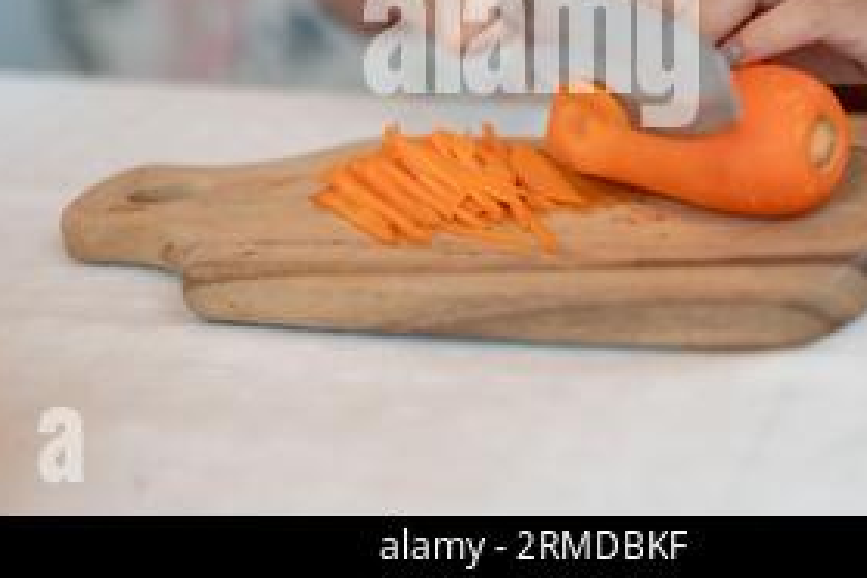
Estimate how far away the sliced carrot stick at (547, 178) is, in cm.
72.5
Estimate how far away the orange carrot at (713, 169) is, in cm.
69.3
